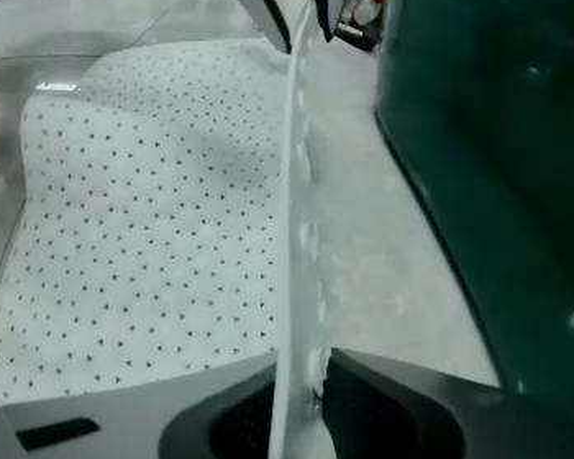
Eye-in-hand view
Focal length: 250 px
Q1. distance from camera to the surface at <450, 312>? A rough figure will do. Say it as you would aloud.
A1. Twenty-five centimetres.

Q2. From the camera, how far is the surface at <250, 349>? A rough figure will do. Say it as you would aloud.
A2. Sixteen centimetres.

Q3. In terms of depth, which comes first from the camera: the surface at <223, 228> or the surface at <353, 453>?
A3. The surface at <353, 453>.

